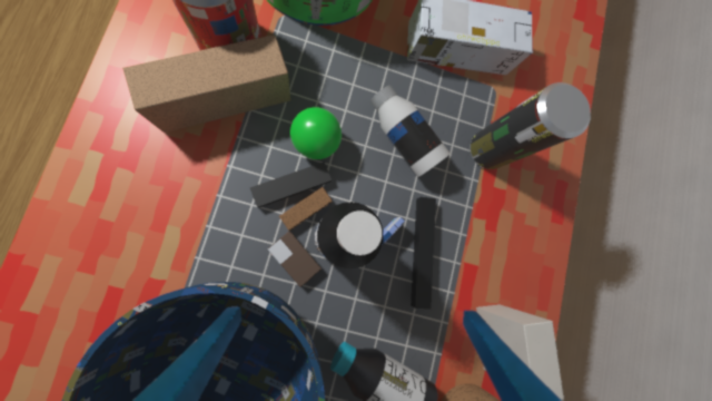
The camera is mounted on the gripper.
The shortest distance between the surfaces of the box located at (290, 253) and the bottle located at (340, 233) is 10 mm.
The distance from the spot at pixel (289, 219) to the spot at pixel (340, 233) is 155 mm.
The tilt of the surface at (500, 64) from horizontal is 90 deg.
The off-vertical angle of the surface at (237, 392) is 90 deg.
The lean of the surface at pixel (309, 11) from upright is 4 deg.
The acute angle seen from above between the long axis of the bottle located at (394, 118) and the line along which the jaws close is 52 deg.
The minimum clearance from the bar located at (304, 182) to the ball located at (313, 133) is 5 mm.
